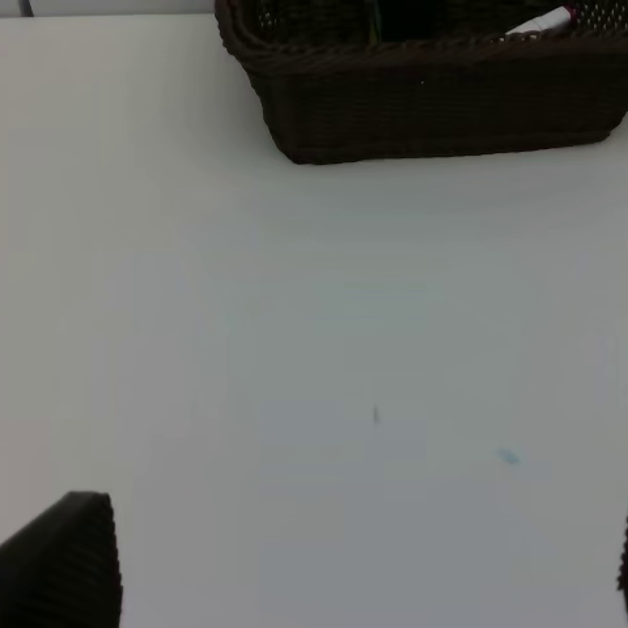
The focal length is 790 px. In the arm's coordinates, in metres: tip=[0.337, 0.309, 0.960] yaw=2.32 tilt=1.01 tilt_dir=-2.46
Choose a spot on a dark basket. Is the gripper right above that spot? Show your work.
Dark basket: at (448, 90)
Where the gripper would land: below the image
Gap right in the image ≈ 0.080 m
Gap up in the image ≈ 0.343 m
Image right, in the arm's axes = (cos(yaw), sin(yaw)) = (cos(2.32), sin(2.32)) = (-0.681, 0.732)
Image up, in the arm's axes = (-sin(yaw), cos(yaw)) = (-0.732, -0.681)
Move = gap right · image right + gap up · image up = 0.080 · (-0.681, 0.732) + 0.343 · (-0.732, -0.681) = (-0.306, -0.175) m
Target = tip + move = (0.337, 0.309) + (-0.306, -0.175) = (0.031, 0.134) m
Distance to move = √((-0.306)² + (-0.175)²) = 0.353 m
Lined up (within 0.02 m)? 0.353 ≥ 0.02, so no
